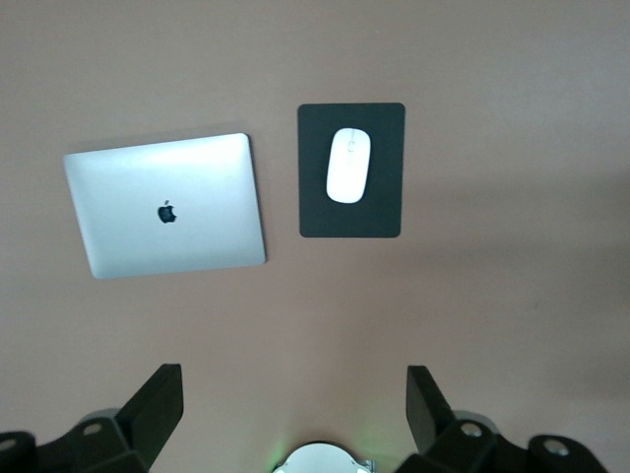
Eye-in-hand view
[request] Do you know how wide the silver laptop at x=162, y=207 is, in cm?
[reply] roughly 21.1 cm
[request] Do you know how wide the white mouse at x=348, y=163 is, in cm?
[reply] roughly 6.0 cm
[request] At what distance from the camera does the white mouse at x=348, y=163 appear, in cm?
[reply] roughly 57.4 cm
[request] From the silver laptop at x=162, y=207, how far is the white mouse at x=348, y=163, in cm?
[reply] roughly 30.9 cm
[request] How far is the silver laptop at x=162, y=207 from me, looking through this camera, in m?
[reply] roughly 0.620 m
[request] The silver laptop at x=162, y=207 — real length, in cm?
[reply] roughly 30.6 cm
